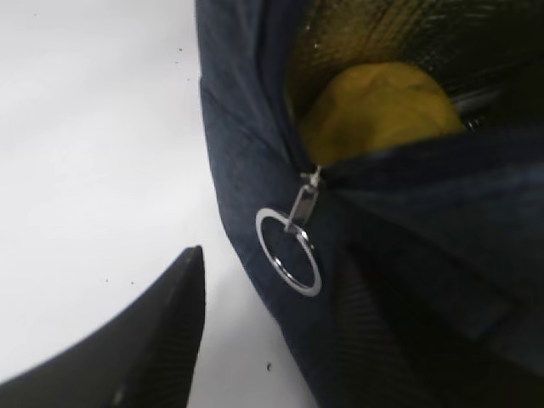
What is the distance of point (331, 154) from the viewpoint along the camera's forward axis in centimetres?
15.6

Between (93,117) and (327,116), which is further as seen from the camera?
(93,117)

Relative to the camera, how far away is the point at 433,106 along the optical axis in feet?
0.484

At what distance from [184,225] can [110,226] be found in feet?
0.117

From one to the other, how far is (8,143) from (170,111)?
91 millimetres

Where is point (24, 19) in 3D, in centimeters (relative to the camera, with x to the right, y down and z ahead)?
(-17.8, -12.1, 30.0)

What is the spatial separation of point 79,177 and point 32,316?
0.075m

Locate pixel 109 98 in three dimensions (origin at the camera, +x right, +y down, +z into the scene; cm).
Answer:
(-10.2, -5.6, 26.1)

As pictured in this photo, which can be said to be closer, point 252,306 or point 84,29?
point 252,306

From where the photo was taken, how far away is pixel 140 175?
22.8 cm

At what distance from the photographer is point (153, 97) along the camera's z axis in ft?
0.863

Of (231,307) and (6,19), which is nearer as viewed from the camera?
(231,307)

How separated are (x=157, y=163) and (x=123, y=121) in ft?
0.130

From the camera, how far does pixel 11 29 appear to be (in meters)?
0.293

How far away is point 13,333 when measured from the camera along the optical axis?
0.583 feet

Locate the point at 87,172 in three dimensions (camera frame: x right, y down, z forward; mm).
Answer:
(-101, -8, 227)

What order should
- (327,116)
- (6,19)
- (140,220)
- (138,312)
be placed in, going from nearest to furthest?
(138,312), (327,116), (140,220), (6,19)

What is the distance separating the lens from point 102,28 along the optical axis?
300mm

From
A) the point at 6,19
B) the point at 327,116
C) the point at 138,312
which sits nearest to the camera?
the point at 138,312

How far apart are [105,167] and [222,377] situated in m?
0.128

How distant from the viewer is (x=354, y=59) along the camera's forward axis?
0.162 metres

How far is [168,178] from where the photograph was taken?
0.227 metres

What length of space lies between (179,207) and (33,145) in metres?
0.094
